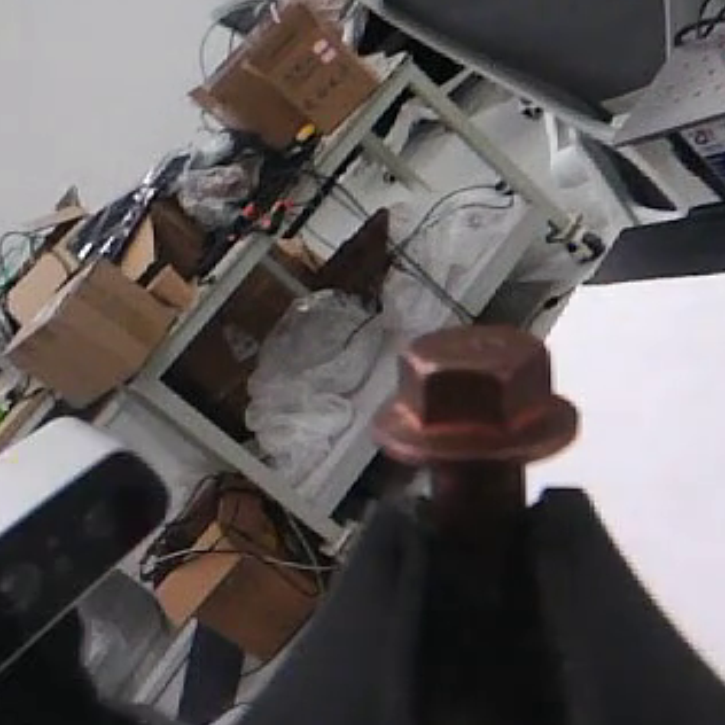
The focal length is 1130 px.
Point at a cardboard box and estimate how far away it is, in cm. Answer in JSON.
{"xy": [258, 602], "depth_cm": 260.7}
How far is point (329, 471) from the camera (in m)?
2.83
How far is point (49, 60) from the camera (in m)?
4.57
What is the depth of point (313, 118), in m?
2.96
